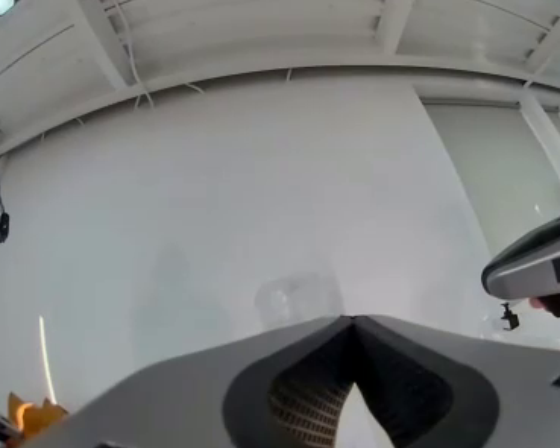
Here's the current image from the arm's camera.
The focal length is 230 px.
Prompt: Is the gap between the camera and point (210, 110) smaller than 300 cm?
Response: Yes.

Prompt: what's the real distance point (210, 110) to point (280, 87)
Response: Approximately 50.4 cm.

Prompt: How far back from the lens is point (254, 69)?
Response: Approximately 135.2 cm.

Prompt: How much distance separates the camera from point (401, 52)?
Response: Approximately 125.8 cm.

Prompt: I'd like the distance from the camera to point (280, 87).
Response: Approximately 146.5 cm.

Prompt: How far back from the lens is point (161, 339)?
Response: Approximately 103.9 cm.

